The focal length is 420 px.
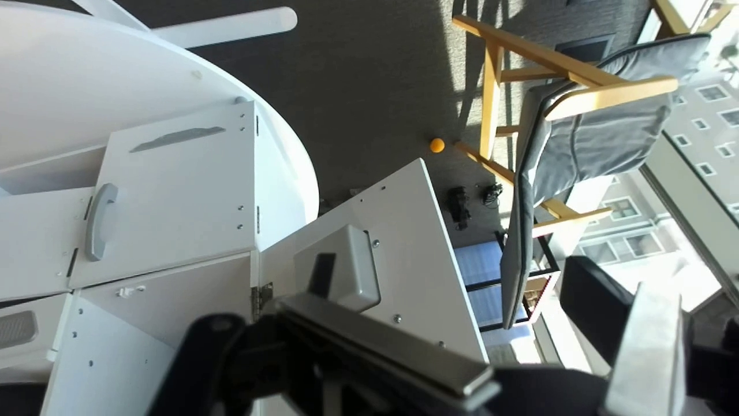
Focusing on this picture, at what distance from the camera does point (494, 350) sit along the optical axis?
262.8 centimetres

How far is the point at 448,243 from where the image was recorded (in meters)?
0.40

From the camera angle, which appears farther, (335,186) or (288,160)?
(335,186)

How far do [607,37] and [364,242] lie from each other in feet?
5.57

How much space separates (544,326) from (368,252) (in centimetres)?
362.7

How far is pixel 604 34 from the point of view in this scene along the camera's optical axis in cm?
166.7

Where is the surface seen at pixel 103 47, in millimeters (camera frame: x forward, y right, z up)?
(664, -419, 257)

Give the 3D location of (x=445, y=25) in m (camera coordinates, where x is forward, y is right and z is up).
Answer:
(1.505, 0.266, 0.660)

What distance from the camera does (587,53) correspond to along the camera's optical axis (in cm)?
171.3

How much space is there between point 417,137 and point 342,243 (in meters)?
1.55

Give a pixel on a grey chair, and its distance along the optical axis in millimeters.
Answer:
(594,133), 1538 millimeters

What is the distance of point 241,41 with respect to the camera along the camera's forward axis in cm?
144.2

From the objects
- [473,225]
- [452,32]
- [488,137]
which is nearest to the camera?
[452,32]

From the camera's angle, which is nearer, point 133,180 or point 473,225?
point 133,180

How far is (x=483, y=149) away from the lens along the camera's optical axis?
6.044 ft

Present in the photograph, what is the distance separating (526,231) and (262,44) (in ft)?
3.55

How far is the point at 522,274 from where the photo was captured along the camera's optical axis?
1.31m

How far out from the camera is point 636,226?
2.85m
